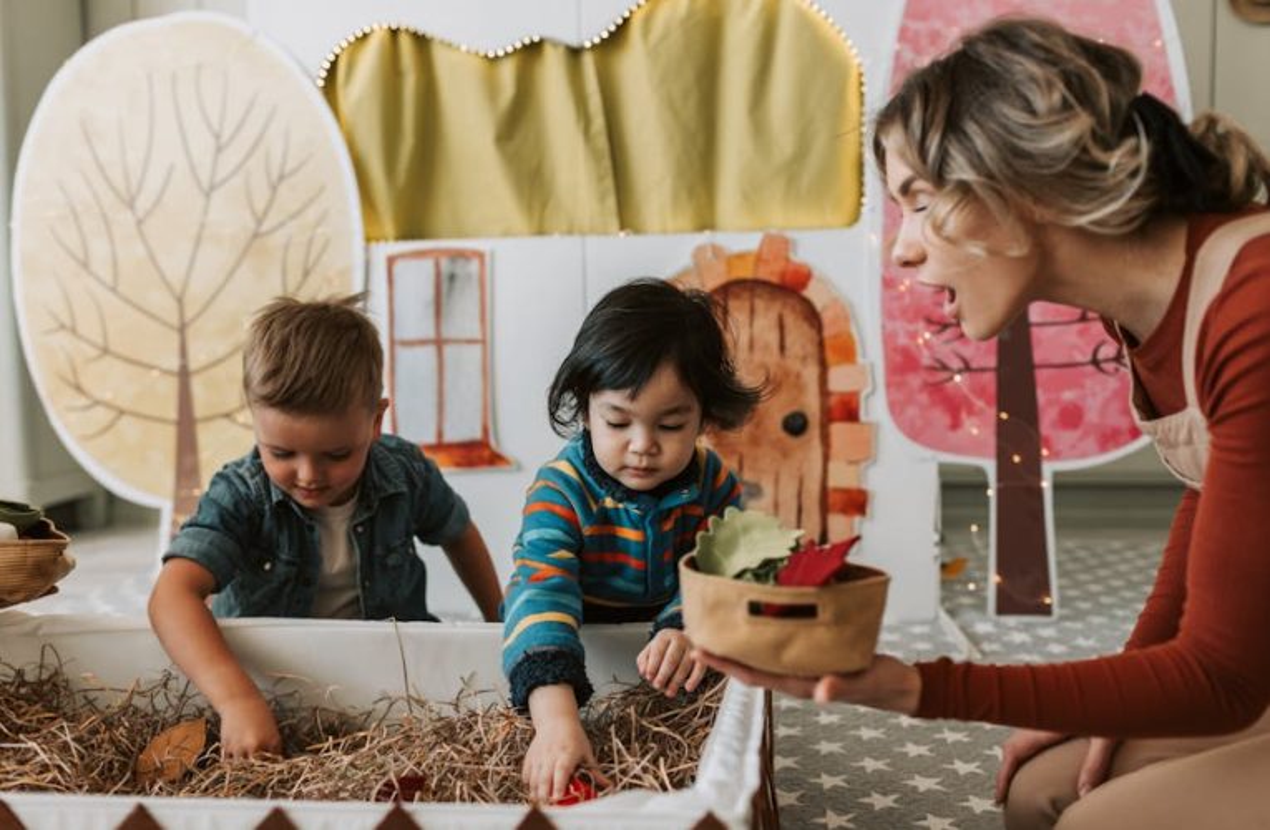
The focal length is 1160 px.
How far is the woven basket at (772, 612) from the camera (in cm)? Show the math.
Edge pixels: (681, 612), (883, 622)
Real size ~ 13.0 cm
Apparent size = sqrt((883 - 681)**2 + (622 - 612)**2) = 202 px
Depth = focal length * real size / apparent size = 1160 * 13.0 / 202 = 74.7 cm
